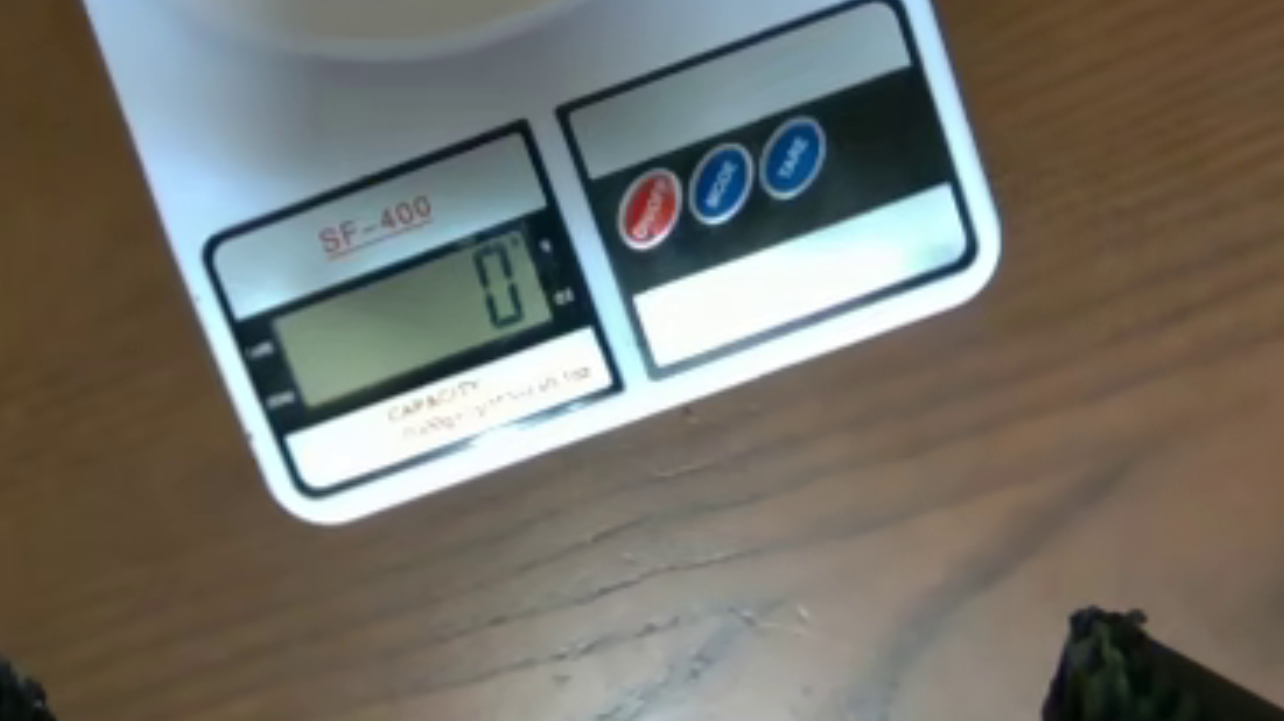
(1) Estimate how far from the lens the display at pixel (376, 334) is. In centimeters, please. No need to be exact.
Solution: 22
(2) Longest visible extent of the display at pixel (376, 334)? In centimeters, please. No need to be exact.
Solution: 5
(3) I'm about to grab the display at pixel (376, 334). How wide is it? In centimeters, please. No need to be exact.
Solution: 2
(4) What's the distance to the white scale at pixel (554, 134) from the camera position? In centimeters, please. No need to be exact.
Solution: 22
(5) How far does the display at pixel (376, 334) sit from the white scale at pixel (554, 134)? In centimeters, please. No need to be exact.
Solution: 5
